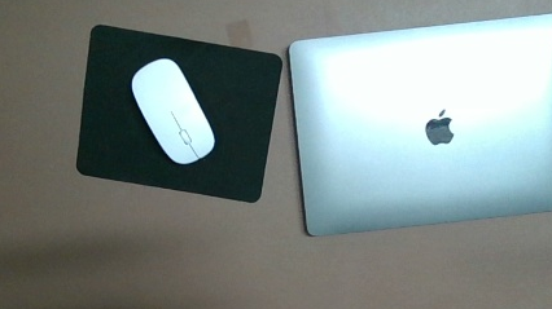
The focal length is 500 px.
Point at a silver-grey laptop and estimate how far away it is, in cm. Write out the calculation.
Pixel: (432, 124)
Edges: (430, 27), (450, 220)
Span in the image = √((450 - 430)² + (220 - 27)²) = 194 px
Actual span ≈ 20.8 cm
Depth = focal length × actual span / span in the image = 500 × 20.8 / 194 = 53.6 cm
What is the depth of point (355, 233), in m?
0.565
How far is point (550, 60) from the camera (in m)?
0.528
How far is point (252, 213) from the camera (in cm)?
56.2
